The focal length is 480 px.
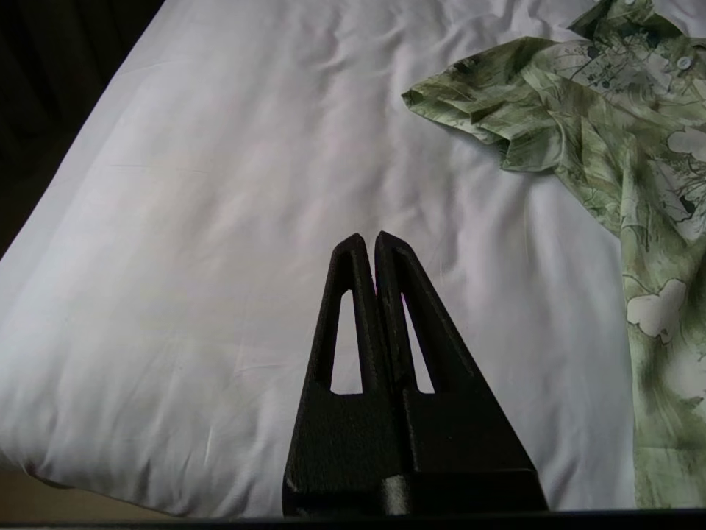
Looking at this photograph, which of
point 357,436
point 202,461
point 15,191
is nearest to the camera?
point 357,436

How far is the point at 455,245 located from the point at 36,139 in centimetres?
155.4

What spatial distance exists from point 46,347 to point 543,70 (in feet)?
1.760

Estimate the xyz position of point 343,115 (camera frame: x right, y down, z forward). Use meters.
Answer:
(-0.010, -0.146, 0.472)

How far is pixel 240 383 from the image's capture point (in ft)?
0.972

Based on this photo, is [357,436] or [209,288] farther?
[209,288]

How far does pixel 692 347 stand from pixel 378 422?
33.1cm

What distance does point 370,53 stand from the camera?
551 mm

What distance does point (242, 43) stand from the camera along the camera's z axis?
531 millimetres

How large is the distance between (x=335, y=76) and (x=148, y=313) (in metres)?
0.331

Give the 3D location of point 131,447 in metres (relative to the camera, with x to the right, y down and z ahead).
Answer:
(-0.135, 0.111, 0.280)

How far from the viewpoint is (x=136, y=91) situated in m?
0.452

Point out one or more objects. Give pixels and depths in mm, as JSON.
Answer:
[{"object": "shirt", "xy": [651, 169], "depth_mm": 413}]

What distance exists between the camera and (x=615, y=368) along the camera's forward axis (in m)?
0.333

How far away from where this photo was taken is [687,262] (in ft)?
1.132

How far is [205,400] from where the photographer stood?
0.293 metres

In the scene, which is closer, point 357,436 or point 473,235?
point 357,436

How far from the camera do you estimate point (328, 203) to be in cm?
39.3
